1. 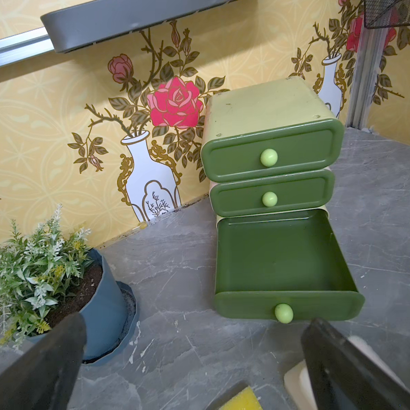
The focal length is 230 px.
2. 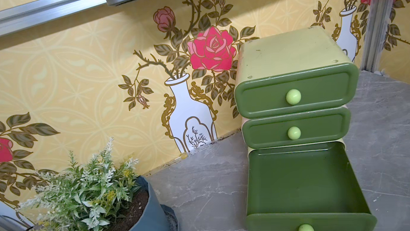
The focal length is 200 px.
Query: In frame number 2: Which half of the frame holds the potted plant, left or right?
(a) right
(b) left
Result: (b) left
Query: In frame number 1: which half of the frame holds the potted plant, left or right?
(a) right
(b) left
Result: (b) left
